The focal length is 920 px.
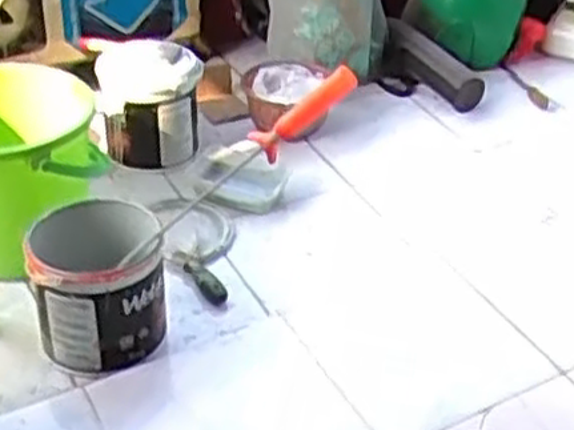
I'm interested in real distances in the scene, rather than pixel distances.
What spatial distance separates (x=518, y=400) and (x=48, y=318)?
63.0 centimetres

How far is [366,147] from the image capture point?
1.711 meters

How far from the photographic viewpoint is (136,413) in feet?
3.970

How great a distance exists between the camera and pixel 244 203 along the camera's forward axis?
1596 mm

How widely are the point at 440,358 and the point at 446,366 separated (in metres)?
0.023

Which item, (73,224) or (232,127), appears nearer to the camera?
(73,224)

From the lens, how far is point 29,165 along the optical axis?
1.335 metres

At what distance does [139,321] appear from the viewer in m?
1.287

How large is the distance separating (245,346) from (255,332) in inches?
1.16

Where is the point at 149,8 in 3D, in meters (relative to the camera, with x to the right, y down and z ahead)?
(-0.290, -0.440, 1.986)

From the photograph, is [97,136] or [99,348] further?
[97,136]

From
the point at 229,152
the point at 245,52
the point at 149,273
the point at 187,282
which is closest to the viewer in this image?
the point at 149,273

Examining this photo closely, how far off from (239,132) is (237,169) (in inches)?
7.98

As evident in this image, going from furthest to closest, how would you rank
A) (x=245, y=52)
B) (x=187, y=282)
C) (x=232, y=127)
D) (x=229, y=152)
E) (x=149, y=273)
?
(x=245, y=52), (x=232, y=127), (x=229, y=152), (x=187, y=282), (x=149, y=273)

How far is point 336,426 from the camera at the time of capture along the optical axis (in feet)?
3.883

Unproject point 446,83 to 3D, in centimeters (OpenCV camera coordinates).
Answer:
(32.5, -26.9, 184.7)

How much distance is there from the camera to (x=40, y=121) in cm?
154.8

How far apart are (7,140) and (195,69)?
1.128 ft

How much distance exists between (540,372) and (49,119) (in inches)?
38.69

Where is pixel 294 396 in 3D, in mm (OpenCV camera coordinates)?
(12, 236, 1220)

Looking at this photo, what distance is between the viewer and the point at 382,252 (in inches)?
65.22

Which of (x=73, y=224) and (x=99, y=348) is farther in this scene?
(x=73, y=224)

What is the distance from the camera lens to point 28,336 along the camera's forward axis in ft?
4.508
